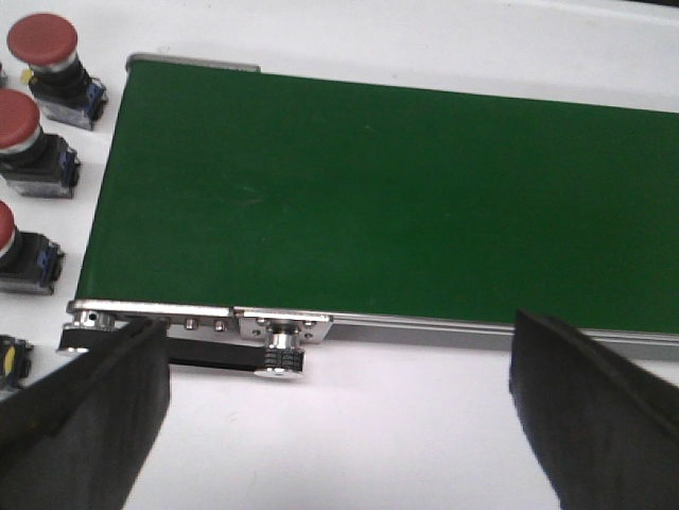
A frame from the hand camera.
real distance the spot at (472, 16) to the spot at (185, 455): 40.4 centimetres
straight-line distance the spot at (247, 461) to the spot at (207, 446): 2.5 centimetres
direct distance the spot at (77, 187)–the spot at (213, 474): 20.4 centimetres
the spot at (77, 187) camera range: 35.1 centimetres
the spot at (185, 455) z-depth: 30.0 centimetres
the spot at (213, 474) or the spot at (466, 68) in front: The spot at (213, 474)
